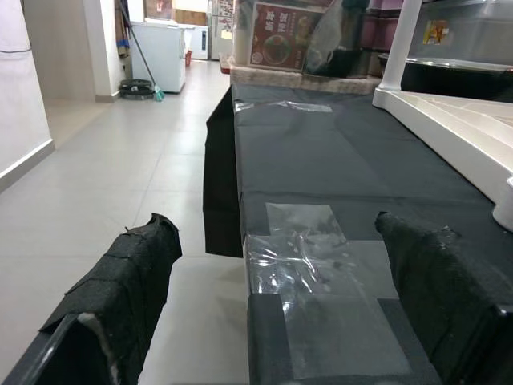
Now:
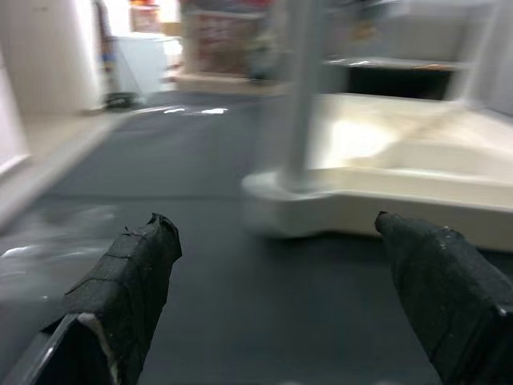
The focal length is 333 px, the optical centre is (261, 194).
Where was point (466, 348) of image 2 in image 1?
on the gripper
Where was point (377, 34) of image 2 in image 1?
[452, 36]
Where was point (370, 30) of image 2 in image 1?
[443, 31]
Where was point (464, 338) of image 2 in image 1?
on the gripper
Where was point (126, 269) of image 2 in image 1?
on the gripper
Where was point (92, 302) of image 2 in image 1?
on the gripper
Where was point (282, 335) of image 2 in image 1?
out of view
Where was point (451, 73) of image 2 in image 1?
out of view
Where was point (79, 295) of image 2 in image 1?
on the gripper
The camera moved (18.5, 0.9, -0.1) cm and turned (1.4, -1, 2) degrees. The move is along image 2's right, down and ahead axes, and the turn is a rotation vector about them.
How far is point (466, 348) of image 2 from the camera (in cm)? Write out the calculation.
Same point in image 1: it moves with the camera, so can't triangulate
Depth ≈ 6.6 cm
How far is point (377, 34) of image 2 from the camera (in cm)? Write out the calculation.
Same point in image 1: (452, 36)
Lens distortion: small
With the camera's turn undone = (452, 36) rotated by (-1.4, 1, -2) degrees = (452, 38)
Shift in x = 452 − 377 = 75 px
Pixels from centre = 452 − 261 = 191 px
Depth = (focal length × move right − pixels from centre × move ahead) ÷ shift = (333 × 18.5 − 191 × (-0.1)) ÷ 75 = (6160.5 − (-19.1)) ÷ 75 = 6179.6 ÷ 75 = 82.4 cm
